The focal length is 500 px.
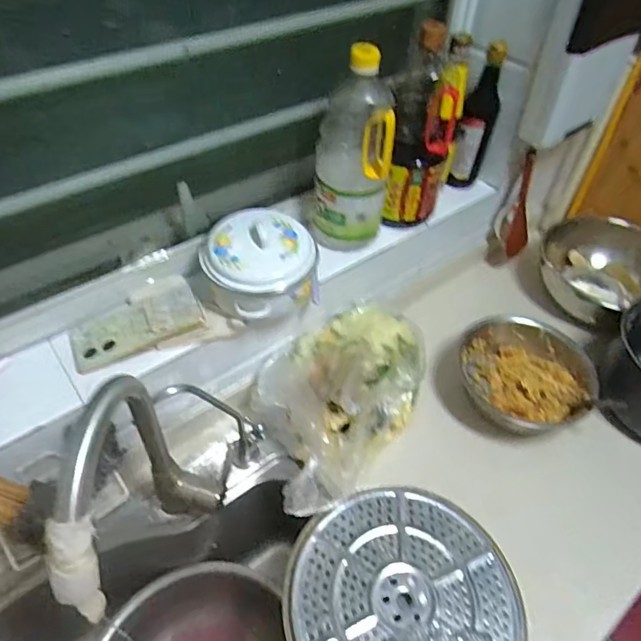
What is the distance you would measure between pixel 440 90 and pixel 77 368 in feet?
2.16

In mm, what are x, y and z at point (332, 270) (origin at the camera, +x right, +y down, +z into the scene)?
(21, -88, 879)

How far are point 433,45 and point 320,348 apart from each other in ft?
1.60

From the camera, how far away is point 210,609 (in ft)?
2.51

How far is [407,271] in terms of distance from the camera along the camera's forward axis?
0.99 meters

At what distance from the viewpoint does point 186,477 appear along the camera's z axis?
25.42 inches

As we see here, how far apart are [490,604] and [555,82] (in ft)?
2.56

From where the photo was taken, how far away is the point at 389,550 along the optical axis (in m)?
0.66

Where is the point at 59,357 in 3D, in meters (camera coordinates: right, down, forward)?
(-0.340, 0.048, 0.658)

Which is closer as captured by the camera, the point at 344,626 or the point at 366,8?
the point at 344,626

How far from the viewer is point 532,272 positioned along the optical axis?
104.7 centimetres

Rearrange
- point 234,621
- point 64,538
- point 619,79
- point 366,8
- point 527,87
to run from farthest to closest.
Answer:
point 619,79, point 527,87, point 234,621, point 366,8, point 64,538

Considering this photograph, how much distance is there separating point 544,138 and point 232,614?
944mm

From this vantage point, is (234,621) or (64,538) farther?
(234,621)

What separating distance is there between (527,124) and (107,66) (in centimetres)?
69.1

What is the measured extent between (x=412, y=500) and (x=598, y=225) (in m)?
0.74

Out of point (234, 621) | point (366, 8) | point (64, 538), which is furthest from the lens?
point (234, 621)

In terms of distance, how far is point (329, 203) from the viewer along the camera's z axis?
0.77 meters

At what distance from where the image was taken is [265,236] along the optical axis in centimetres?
68.0

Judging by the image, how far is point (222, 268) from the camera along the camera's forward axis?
0.67 m

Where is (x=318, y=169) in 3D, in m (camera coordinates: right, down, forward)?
(-0.004, -0.230, 0.771)

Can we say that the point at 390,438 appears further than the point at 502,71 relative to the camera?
No

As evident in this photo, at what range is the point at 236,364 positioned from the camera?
2.932ft
